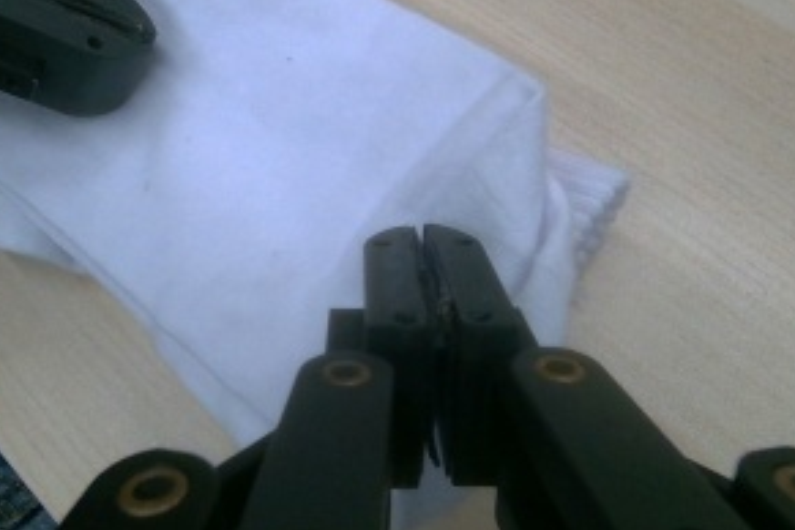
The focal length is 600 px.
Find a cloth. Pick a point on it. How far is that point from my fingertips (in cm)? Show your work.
Where the fingertips would meet: pixel (409, 269), depth ~ 11.2 cm
Cloth: pixel (326, 124), depth ~ 11.5 cm
Forward = object depth - fingertip depth = 11.5 - 11.2 = 0.3 cm
Right of the fingertips ~ -1.6 cm
Down from the fingertips ~ -2.8 cm
Total distance = sqrt(forward**2 + right**2 + down**2) = sqrt(0.3**2 + (-1.6)**2 + (-2.8)**2) = 3.2 cm
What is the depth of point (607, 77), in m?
0.13
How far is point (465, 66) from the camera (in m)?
0.10
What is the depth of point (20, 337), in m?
0.15
